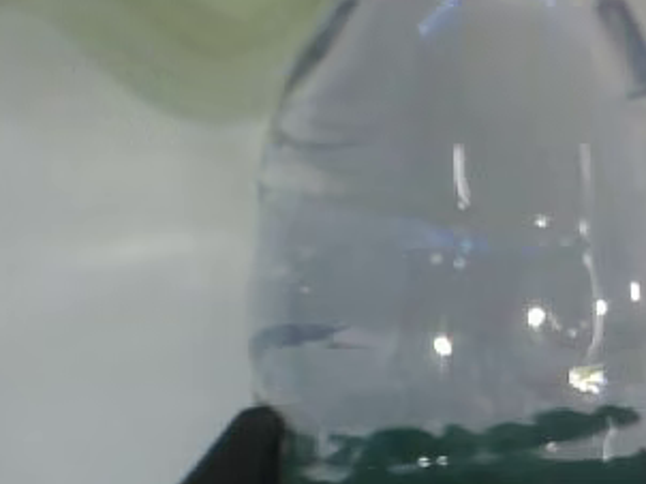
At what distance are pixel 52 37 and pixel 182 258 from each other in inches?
2.62

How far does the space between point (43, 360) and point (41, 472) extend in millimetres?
25

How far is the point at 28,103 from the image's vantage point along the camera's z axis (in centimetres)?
27.0

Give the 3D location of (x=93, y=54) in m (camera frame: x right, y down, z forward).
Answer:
(-0.057, -0.047, 0.274)

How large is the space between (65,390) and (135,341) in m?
0.019

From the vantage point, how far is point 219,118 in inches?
10.62

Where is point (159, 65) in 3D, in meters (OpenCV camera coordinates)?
(-0.041, -0.045, 0.273)

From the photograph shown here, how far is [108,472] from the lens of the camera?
0.809 feet

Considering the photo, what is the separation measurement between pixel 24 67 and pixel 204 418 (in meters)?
0.099

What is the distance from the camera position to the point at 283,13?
0.276 metres

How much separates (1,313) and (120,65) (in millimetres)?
67

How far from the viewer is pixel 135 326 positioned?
0.838 feet

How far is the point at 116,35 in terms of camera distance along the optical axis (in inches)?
10.81

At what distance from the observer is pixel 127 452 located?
0.813 ft

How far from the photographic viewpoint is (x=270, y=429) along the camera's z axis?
0.370 feet

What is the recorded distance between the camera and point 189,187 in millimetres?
265

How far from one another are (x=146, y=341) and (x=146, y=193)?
1.43 inches

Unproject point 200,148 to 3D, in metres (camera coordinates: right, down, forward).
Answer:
(-0.030, -0.023, 0.268)
